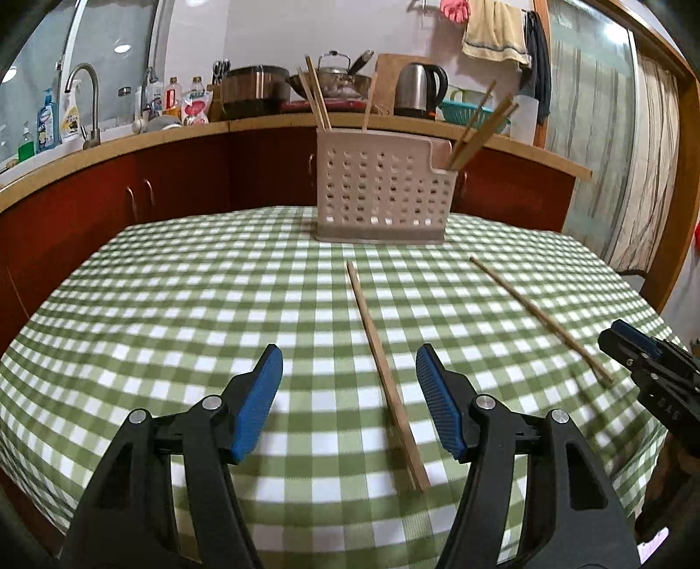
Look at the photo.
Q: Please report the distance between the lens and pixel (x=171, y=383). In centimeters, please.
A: 14.7 centimeters from the camera.
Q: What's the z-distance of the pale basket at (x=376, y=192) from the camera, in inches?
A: Roughly 12.3 inches.
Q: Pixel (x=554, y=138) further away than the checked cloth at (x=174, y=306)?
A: yes
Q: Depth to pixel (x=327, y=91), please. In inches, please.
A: Roughly 29.7 inches from the viewpoint.
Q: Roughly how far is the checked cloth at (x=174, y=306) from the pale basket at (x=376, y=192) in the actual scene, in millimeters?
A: Looks like 255 millimeters.
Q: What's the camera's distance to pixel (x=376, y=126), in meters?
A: 0.609 meters.
